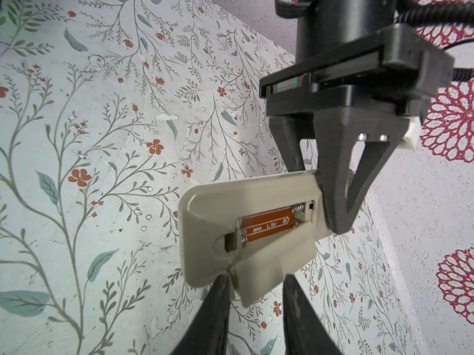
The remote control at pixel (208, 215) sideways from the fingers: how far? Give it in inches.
Roughly 0.8 in left for the remote control at pixel (208, 215).

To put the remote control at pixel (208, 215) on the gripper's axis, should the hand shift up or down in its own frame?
To aim directly at the remote control at pixel (208, 215), the end effector must shift, in its own frame, up.

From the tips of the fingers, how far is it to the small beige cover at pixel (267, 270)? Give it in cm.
That's about 1.5 cm.

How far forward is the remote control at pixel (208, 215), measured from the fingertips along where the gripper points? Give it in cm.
The remote control at pixel (208, 215) is 1.0 cm ahead.

